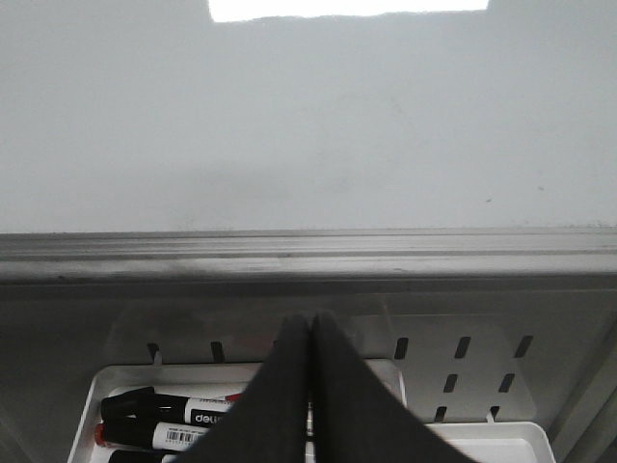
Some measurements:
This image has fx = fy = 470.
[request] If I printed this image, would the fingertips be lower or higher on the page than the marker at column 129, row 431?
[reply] The fingertips are higher in the image.
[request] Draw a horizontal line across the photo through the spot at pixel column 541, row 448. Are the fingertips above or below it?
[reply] The fingertips appear above the spot at pixel column 541, row 448 in the photo.
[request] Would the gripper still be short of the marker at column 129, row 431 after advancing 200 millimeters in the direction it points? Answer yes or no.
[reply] no
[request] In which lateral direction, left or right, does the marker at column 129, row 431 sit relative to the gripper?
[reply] For the marker at column 129, row 431, it's left.
